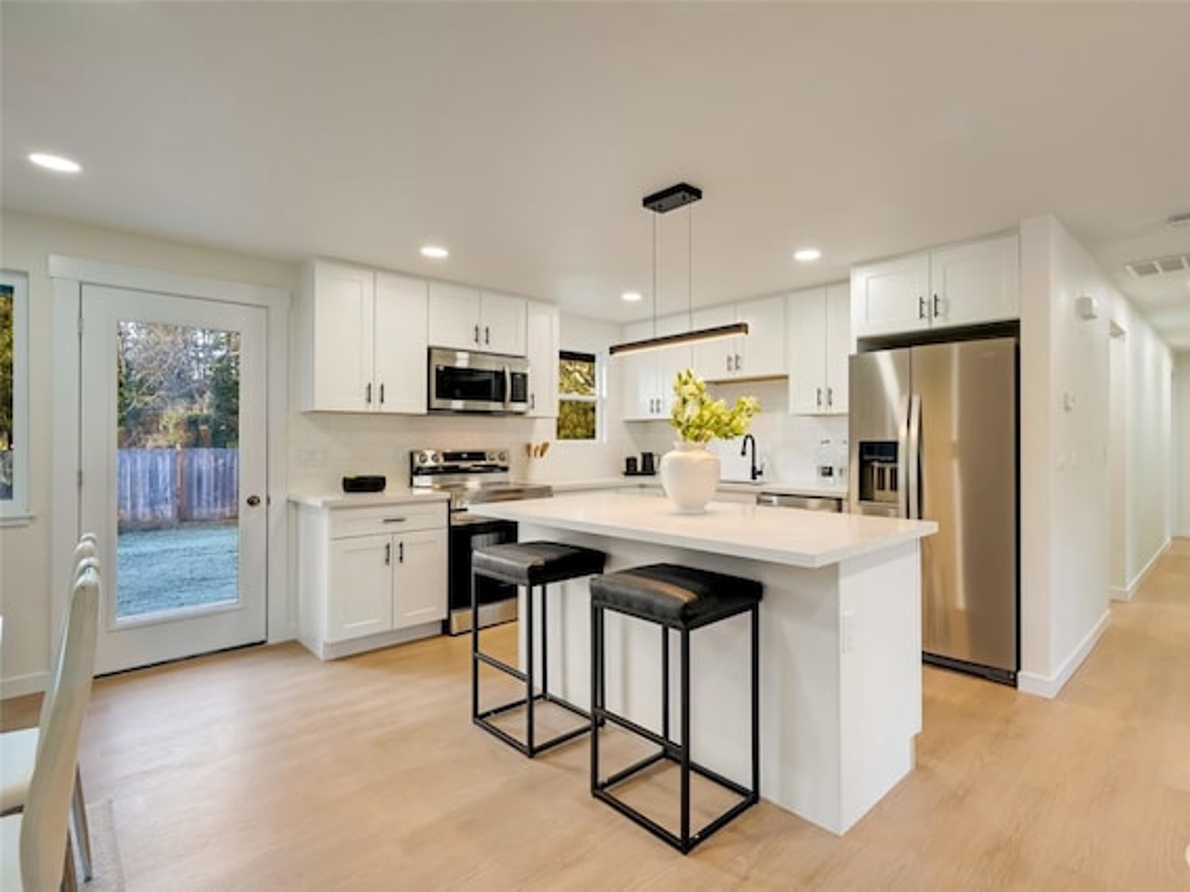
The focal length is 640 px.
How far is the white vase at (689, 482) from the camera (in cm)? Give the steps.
Endpoints: (688, 443), (688, 514)
Real size ≈ 30.2 cm
Size in pixels = 514 − 443 = 71 px
Depth = focal length × real size / size in pixels = 640 × 30.2 / 71 = 272.2 cm
